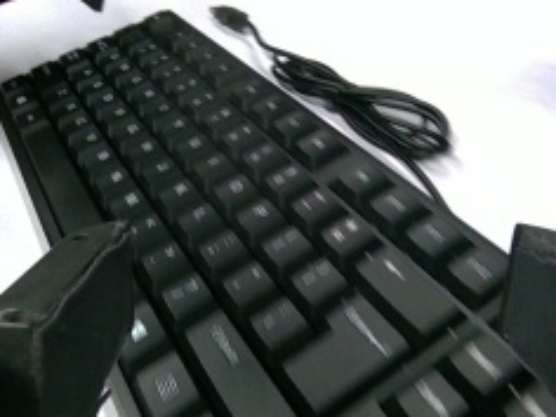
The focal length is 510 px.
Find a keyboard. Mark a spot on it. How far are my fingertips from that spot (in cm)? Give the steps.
Where the fingertips would meet: pixel (306, 242), depth ≈ 11.2 cm
Keyboard: pixel (319, 375), depth ≈ 14.6 cm
Forward = object depth - fingertip depth = 14.6 - 11.2 = 3.4 cm
Right of the fingertips ≈ 0.6 cm
Down from the fingertips ≈ 4.0 cm
Straight-line distance = √(forward² + right² + down²) = √(3.4² + 0.6² + 4.0²) = 5.3 cm
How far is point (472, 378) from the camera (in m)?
0.136
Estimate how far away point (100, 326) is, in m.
0.077
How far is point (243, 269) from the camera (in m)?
0.177
